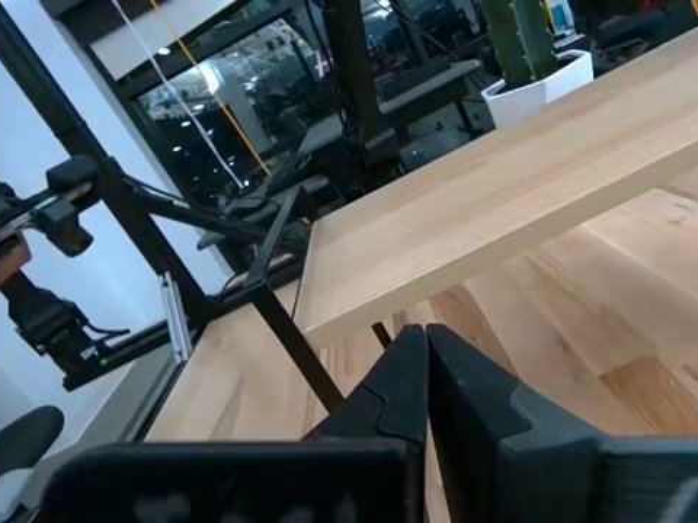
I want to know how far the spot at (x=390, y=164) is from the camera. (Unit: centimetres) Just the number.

72.7

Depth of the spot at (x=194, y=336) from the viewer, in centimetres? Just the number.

80.3

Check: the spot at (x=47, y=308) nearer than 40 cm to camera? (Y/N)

N

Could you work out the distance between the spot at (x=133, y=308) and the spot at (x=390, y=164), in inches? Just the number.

103.2

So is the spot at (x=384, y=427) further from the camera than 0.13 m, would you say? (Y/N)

N

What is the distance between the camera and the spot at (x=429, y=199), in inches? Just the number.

12.0

